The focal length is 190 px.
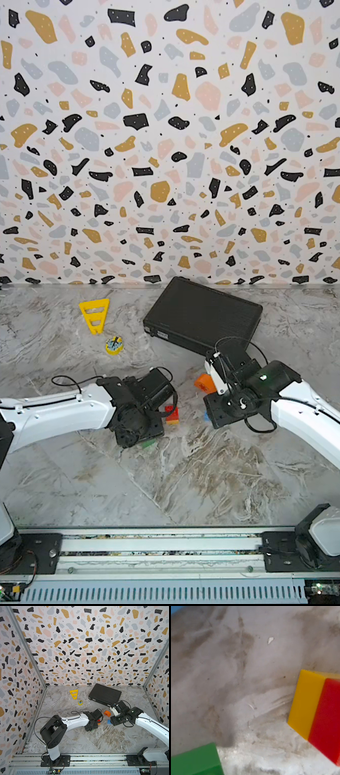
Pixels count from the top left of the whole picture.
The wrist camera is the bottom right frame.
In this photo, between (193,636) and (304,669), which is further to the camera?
(304,669)

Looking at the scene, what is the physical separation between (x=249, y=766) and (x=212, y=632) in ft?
0.264

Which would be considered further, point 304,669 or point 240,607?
point 304,669

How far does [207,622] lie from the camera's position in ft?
0.293

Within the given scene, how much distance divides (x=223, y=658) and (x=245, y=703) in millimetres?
28

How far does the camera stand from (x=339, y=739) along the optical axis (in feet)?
0.306

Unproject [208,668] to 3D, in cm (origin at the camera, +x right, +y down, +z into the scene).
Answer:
(-2.5, -1.1, 9.6)

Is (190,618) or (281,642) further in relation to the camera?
(281,642)

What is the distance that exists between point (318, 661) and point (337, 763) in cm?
5.1

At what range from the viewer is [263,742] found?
12.3cm

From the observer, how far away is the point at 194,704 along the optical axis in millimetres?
99

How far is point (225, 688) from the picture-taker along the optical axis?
103mm

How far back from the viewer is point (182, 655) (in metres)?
0.089

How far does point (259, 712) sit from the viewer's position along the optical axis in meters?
0.115

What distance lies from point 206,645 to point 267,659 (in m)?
0.034

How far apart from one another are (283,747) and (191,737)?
59 mm

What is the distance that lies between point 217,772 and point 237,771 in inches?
1.18

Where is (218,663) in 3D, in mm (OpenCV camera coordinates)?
(-20, -13, 97)

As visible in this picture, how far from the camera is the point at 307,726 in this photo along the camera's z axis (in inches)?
4.25

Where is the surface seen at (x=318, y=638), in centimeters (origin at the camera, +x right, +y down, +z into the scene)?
(3.2, -2.7, 11.5)

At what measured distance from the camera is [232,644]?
0.319ft
